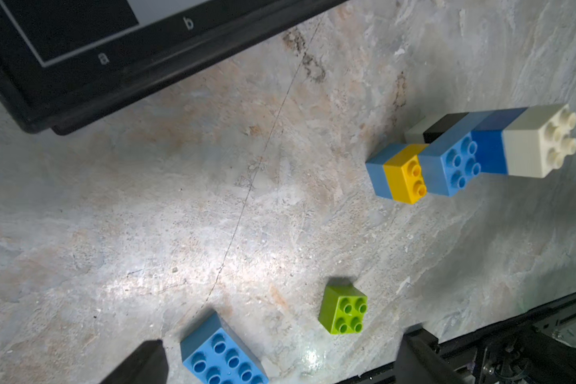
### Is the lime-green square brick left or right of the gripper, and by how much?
Right by 5.2 cm

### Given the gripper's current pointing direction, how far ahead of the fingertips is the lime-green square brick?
Around 9.6 cm

